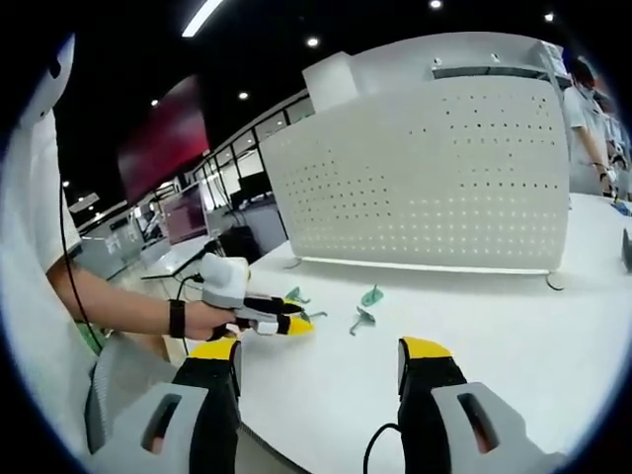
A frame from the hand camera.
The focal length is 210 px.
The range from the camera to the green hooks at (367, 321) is 13.0 in.
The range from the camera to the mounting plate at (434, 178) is 12.6 in.
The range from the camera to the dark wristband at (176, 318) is 9.8 in.
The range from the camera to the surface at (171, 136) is 21.5 in.
